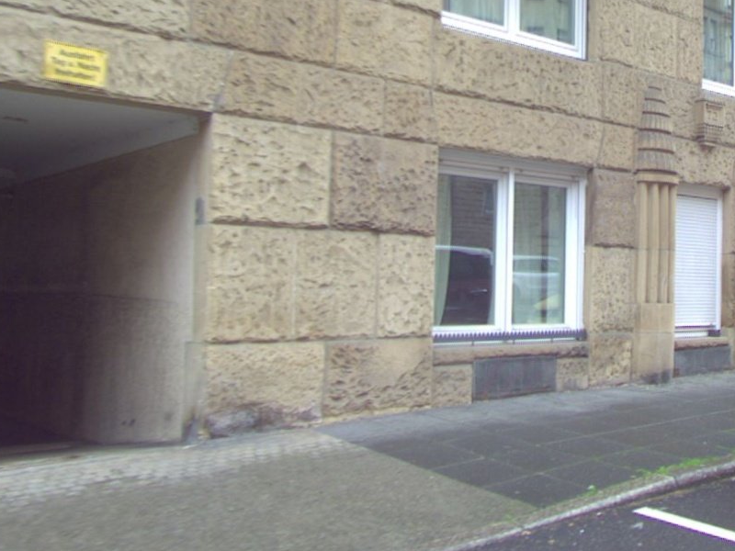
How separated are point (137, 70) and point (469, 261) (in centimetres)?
639

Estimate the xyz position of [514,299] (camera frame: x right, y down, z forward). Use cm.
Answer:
(141, 22, 856)

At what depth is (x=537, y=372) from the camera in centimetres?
880

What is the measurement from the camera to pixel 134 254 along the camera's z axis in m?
7.95

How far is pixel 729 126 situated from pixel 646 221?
1973 millimetres

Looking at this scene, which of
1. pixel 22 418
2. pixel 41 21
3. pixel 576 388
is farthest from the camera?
pixel 22 418

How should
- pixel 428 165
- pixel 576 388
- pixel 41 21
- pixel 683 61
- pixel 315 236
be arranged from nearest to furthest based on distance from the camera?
1. pixel 41 21
2. pixel 315 236
3. pixel 428 165
4. pixel 576 388
5. pixel 683 61

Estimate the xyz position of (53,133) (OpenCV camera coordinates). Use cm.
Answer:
(-276, -122, 845)

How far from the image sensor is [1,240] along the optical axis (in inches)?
458

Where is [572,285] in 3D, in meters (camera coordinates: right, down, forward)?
(2.10, 0.10, 9.12)

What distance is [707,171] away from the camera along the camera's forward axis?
10.1m

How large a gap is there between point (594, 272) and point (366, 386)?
9.58 feet

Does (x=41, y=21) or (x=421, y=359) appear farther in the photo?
(x=421, y=359)

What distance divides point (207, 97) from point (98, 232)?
256 centimetres

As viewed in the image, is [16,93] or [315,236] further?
[315,236]

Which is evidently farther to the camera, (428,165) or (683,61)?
(683,61)

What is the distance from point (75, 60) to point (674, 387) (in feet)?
20.4

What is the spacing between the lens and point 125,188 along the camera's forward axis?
8191 mm

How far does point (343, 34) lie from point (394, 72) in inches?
21.6

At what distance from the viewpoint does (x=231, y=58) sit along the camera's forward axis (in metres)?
6.77

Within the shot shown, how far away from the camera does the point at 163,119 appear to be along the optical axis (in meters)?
7.45

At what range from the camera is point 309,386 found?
720 centimetres

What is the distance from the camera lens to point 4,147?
9.60 meters
